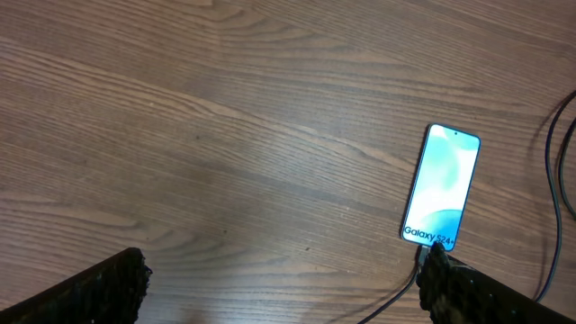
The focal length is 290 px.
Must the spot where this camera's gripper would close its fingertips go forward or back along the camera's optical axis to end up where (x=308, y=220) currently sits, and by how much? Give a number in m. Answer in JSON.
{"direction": "forward", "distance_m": 0.273}

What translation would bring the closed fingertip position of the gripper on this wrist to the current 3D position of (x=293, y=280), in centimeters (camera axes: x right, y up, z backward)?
(0.7, -11.4, -27.0)

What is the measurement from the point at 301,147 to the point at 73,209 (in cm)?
27.8

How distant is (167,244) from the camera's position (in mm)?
349

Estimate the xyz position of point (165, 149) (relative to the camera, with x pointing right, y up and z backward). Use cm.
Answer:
(-14.8, 1.5, -35.0)

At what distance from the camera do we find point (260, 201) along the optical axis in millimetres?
362

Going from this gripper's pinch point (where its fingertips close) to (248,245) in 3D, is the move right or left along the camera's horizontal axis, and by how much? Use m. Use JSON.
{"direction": "left", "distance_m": 0.048}

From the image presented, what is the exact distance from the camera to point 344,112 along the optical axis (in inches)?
14.78

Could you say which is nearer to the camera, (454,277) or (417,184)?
(454,277)

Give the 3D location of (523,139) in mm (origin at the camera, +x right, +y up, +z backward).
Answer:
(327, 31, -403)

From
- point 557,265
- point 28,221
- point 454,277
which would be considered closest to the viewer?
point 454,277

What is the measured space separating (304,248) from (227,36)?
0.923 ft

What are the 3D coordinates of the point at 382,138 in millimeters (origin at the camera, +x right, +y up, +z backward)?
(123, 32, -381)

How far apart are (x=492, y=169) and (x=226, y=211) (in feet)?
1.187

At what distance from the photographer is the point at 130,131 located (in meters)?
0.345

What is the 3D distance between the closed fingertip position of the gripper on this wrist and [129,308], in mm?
49

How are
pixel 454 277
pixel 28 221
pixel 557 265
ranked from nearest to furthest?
pixel 454 277, pixel 28 221, pixel 557 265

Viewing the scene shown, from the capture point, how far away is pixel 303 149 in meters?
0.369

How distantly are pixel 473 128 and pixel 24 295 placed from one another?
0.591 meters

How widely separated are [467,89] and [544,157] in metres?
0.148

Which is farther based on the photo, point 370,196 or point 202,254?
point 370,196

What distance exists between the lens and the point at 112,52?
13.58 inches

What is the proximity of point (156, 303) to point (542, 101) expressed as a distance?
0.579 meters

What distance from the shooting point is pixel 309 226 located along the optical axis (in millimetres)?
368

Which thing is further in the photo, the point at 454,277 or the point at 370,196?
the point at 370,196

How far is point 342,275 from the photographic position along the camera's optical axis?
0.372 m

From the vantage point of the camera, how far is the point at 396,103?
384 millimetres
